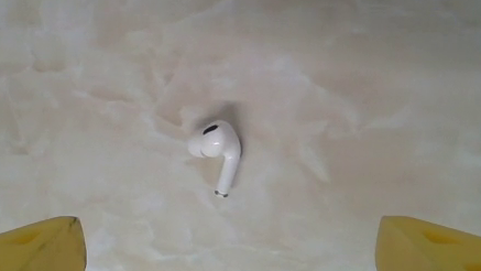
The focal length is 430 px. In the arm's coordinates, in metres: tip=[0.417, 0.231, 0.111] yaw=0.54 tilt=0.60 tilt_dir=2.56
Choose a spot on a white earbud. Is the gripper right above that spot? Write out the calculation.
White earbud: pixel (217, 141)
Where the gripper would land: (293, 174)
Offset right in the image ~ -0.031 m
Offset up in the image ~ 0.015 m
Image right, in the arm's axes = (cos(yaw), sin(yaw)) = (cos(0.54), sin(0.54)) = (0.858, 0.514)
Image up, in the arm's axes = (-sin(yaw), cos(yaw)) = (-0.514, 0.858)
Move = offset right * image right + offset up * image up = -0.031 * (0.858, 0.514) + 0.015 * (-0.514, 0.858) = (-0.034, -0.003) m
Goal = tip + move = (0.417, 0.231) + (-0.034, -0.003) = (0.383, 0.228) m
Length of the move = sqrt((-0.034)**2 + (-0.003)**2) = 0.034 m
Lined up (within 0.02 m)? 0.034 >= 0.02, so no
